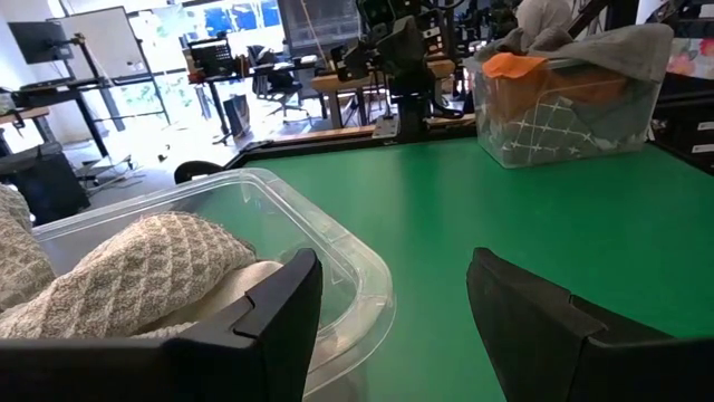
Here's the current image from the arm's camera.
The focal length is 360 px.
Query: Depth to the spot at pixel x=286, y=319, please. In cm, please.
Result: approx. 7.0 cm
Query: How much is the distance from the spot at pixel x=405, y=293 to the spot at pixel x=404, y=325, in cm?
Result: approx. 3.4 cm
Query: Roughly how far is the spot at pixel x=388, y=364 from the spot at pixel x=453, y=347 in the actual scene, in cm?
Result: approx. 4.6 cm
